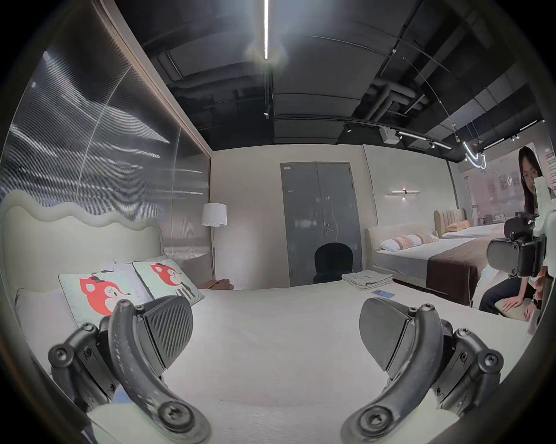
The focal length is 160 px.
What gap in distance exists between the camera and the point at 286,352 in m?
0.47

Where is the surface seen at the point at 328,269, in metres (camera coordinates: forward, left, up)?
(1.916, -0.614, -0.589)

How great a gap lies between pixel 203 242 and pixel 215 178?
1.28 m

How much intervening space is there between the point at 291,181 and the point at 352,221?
4.607 ft

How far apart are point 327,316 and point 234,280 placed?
2.39m

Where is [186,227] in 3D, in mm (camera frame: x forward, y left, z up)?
(2005, 1241, -86)

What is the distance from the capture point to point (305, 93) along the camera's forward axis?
178.2 centimetres

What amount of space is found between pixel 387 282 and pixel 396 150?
373.4 centimetres

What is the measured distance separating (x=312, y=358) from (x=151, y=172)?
190.4cm

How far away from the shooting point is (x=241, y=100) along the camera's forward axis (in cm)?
271.8

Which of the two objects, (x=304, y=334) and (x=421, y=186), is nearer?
(x=304, y=334)

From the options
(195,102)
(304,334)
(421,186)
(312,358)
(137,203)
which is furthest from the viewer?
(421,186)

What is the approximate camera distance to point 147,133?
3.763ft

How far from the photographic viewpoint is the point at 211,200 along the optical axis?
2932 mm

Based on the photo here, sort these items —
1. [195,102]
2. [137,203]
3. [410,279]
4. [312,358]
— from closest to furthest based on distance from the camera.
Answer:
[312,358] < [137,203] < [410,279] < [195,102]

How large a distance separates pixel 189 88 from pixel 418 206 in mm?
5396

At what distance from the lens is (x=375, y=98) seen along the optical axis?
2.39 meters

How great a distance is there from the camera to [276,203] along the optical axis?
2.95 m

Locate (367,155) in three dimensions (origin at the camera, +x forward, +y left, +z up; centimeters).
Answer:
(309.8, -194.7, 145.0)

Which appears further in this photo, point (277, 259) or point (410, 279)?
point (277, 259)

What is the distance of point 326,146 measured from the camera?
122.09 inches

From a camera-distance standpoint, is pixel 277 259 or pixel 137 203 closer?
pixel 137 203

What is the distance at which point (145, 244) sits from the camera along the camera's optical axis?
3.549 feet
